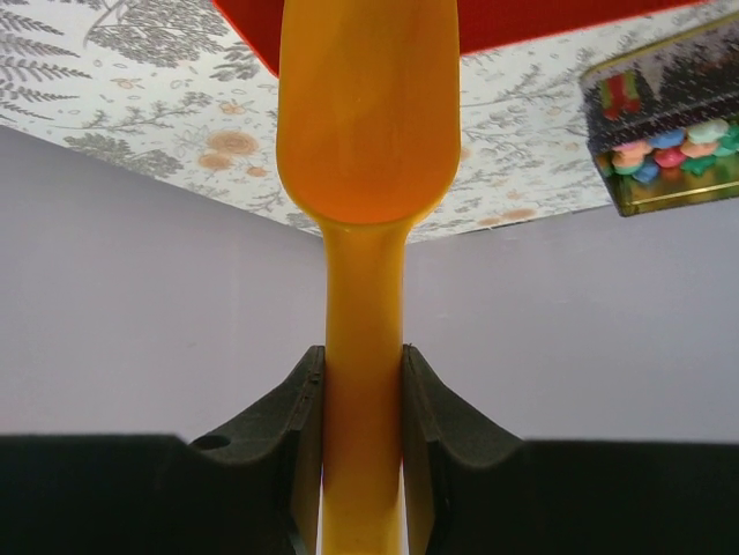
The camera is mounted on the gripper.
(1) please estimate depth for the spot at pixel (714, 419)
A: 35.5 in
B: 64.9 in
C: 19.4 in
Solution: C: 19.4 in
(2) Please identify which of the spot at pixel (450, 335) and the spot at pixel (146, 72) is nearest the camera.
A: the spot at pixel (450, 335)
B: the spot at pixel (146, 72)
Solution: B: the spot at pixel (146, 72)
(3) quick q: the spot at pixel (628, 221) under 14 in from the cam?
A: Yes
B: No
Solution: B: No
